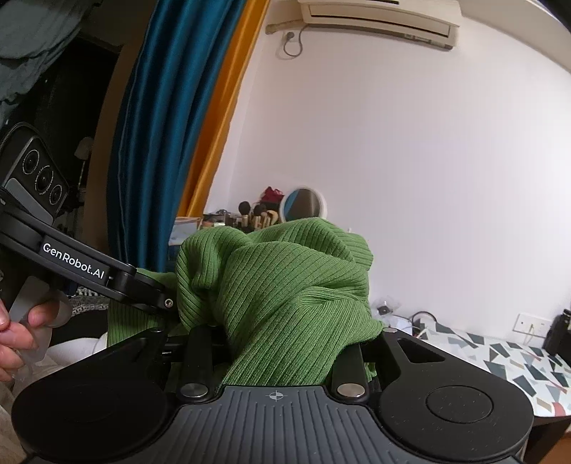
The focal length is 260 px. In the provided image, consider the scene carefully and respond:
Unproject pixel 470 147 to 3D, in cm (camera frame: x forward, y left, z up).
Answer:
(88.5, -86.9, 43.6)

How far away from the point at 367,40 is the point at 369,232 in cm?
95.6

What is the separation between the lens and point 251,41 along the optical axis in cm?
94.8

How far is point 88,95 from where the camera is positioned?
5.081ft

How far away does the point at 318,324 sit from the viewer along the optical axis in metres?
0.076

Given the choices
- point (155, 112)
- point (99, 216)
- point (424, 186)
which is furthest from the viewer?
point (424, 186)

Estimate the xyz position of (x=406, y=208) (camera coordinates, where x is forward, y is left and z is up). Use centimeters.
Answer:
(102.9, -56.2, 15.8)

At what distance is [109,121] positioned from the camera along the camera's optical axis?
2.263 ft

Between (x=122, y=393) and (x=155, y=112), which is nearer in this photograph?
(x=122, y=393)

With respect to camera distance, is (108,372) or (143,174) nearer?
(108,372)

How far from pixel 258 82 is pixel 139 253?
1037mm

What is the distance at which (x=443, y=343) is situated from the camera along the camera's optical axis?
86.8 cm

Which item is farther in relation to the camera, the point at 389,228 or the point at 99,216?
the point at 389,228

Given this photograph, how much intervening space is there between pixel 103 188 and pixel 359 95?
1.106 metres

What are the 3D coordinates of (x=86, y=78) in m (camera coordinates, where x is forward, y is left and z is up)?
(1.476, 1.570, 1.400)

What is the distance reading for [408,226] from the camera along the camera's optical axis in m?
1.037

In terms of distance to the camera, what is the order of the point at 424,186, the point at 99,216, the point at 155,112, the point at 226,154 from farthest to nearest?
the point at 226,154 → the point at 424,186 → the point at 99,216 → the point at 155,112

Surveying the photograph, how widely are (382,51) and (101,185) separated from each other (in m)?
1.322

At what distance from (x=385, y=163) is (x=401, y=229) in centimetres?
28.9

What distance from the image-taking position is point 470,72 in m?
0.804

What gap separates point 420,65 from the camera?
2.925ft

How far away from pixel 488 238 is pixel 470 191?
22.8cm

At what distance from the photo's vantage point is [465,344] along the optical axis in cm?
86.6
